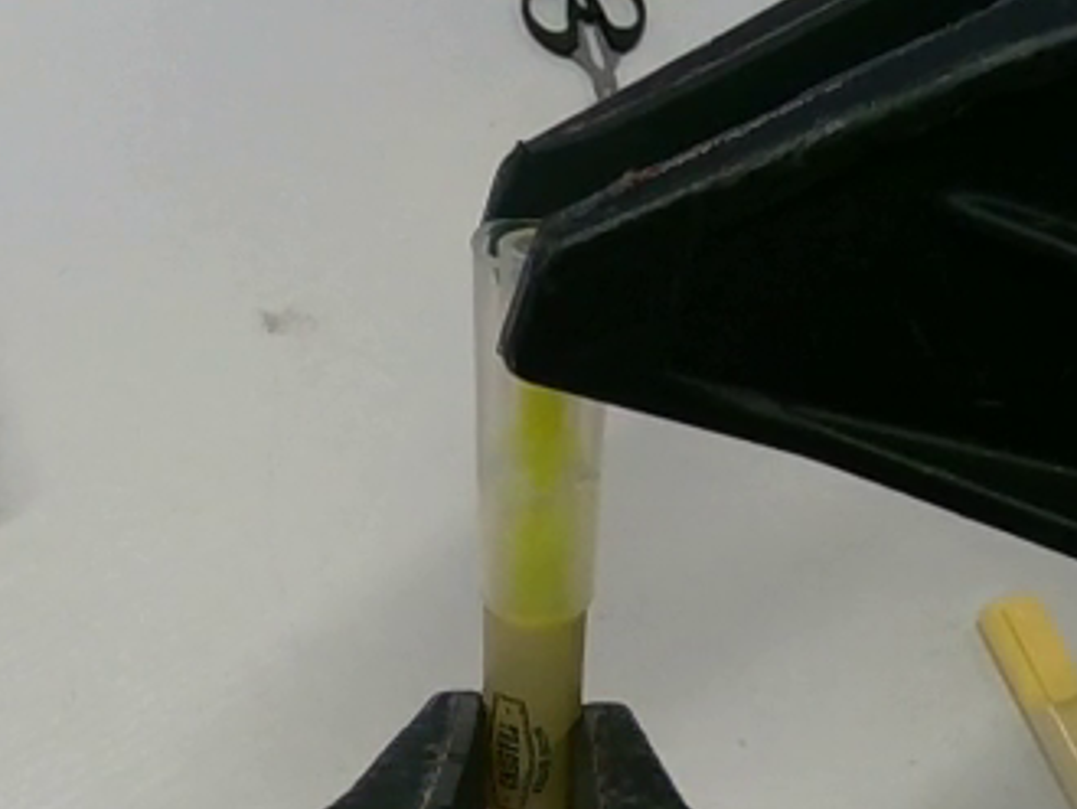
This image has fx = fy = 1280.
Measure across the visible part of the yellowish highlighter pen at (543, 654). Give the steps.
Real size ≈ 1.0 cm
Edge pixels: (484, 654), (582, 654)
Apparent size = 582 - 484 = 98 px
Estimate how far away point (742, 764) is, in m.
0.438
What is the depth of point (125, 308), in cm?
50.4
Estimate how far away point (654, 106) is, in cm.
10.8
